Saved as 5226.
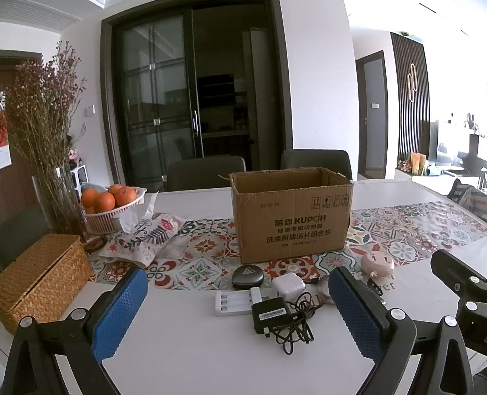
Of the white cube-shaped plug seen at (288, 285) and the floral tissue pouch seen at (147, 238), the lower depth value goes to the white cube-shaped plug.
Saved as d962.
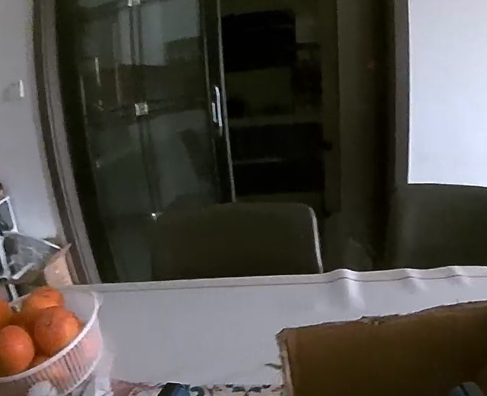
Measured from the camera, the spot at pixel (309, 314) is 58.7 centimetres away.
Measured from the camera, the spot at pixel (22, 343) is 43.6 centimetres away.
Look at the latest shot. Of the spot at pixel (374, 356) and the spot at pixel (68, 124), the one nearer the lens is the spot at pixel (374, 356).
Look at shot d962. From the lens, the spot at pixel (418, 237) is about 83.8 centimetres away.
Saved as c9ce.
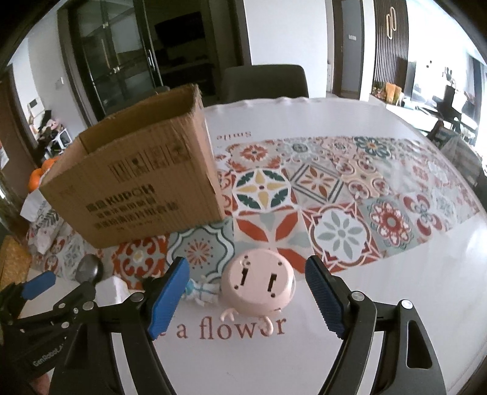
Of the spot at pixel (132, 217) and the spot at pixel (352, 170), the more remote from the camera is the spot at pixel (352, 170).
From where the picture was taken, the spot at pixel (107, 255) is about 23.1 centimetres away.
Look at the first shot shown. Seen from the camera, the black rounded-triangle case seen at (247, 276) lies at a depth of 35.8 centimetres.
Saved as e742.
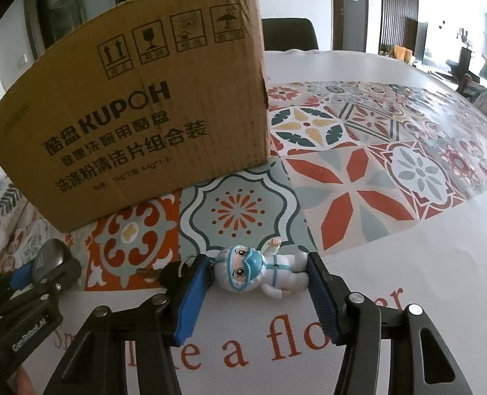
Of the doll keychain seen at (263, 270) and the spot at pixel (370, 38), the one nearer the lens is the doll keychain seen at (263, 270).
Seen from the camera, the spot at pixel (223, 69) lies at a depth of 10.9 centimetres.
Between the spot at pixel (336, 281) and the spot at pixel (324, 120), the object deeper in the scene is the spot at pixel (324, 120).
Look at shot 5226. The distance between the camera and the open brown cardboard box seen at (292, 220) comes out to 39.7 centimetres.
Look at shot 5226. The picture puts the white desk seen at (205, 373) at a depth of 21.0 centimetres.
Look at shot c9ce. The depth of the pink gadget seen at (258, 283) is 15.8 centimetres.
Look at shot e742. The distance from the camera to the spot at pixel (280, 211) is 15.1 centimetres.
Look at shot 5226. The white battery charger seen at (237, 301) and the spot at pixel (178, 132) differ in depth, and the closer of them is the white battery charger seen at (237, 301).
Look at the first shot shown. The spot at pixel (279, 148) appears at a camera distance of 188.3 centimetres.
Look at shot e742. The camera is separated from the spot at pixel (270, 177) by 17.3 centimetres.
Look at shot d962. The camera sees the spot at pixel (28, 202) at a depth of 172.5 centimetres.
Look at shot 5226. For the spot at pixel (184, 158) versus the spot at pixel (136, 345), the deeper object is the spot at pixel (184, 158).
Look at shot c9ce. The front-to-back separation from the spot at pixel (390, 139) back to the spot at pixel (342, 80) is 225.4 centimetres.
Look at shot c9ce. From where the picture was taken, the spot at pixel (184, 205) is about 20.7 centimetres away.
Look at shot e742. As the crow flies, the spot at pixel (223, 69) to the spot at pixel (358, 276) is 15.1 centimetres.
